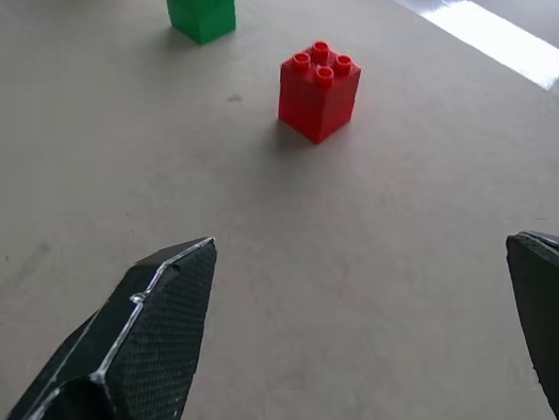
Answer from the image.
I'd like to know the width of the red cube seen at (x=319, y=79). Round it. ~0.04 m
